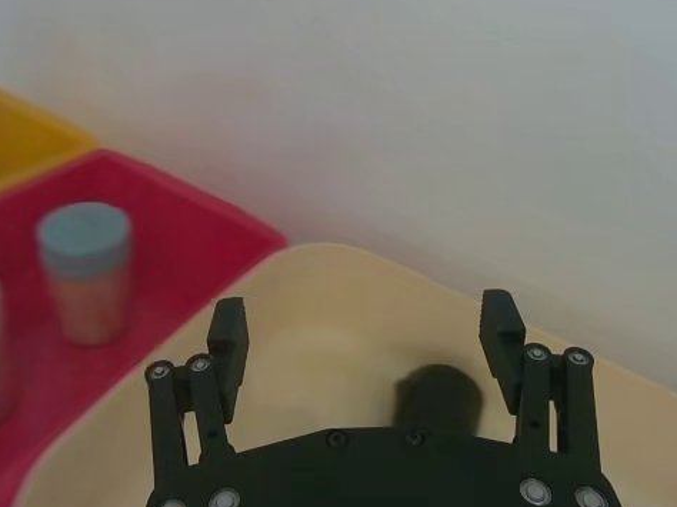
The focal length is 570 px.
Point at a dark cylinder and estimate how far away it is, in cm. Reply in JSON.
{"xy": [437, 397], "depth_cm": 32.9}
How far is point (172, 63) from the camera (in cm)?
44.8
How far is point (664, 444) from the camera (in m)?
0.323
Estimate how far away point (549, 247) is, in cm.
36.1
